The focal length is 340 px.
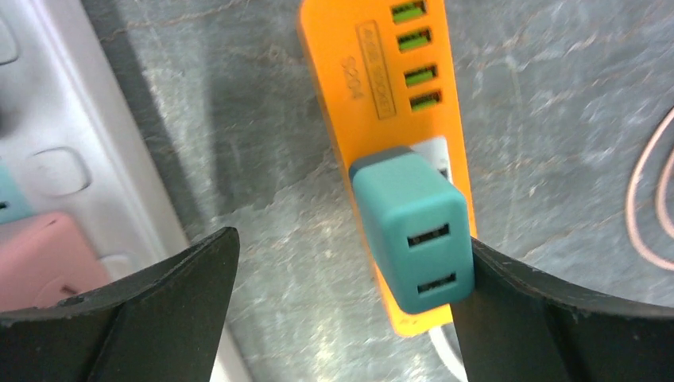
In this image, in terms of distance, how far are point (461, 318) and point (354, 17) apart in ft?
0.360

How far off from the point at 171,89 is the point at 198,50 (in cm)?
1.9

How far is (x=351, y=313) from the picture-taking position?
0.651 feet

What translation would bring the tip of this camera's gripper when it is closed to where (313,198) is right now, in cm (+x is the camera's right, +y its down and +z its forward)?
(-1.2, -1.5, 1.8)

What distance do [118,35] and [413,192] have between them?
0.406ft

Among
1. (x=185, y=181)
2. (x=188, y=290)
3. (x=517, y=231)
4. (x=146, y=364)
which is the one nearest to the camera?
(x=146, y=364)

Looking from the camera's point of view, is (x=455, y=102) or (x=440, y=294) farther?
(x=455, y=102)

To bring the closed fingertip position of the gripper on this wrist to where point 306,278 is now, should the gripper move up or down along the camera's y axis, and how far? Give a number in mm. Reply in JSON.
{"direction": "down", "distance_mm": 27}

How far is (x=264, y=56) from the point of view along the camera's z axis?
0.459 ft

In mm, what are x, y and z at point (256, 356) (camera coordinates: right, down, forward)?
(-50, 95, 197)

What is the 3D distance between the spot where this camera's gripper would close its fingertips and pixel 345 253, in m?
0.036

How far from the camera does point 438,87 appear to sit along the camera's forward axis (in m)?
0.125

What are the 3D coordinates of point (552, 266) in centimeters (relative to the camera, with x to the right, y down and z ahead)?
(13.3, 4.7, 21.5)

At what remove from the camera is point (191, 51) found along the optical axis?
134mm

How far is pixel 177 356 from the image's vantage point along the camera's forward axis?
0.307 feet

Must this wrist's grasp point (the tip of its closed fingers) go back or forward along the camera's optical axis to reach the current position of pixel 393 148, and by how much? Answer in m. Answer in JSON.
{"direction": "back", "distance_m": 0.020}

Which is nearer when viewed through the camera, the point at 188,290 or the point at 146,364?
the point at 146,364

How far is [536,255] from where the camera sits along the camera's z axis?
210 millimetres

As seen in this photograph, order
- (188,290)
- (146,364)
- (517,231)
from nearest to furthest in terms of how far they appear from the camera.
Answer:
(146,364) → (188,290) → (517,231)

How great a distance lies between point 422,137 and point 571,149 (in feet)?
0.357

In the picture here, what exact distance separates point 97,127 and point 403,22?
0.107 metres

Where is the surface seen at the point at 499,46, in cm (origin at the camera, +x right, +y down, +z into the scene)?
(7.2, -6.7, 15.7)

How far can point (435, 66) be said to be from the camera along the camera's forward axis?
0.400ft

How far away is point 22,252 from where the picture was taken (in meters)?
0.096

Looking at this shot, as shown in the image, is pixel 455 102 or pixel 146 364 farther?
pixel 455 102

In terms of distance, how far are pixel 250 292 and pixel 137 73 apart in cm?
11.4

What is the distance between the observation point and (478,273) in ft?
0.346
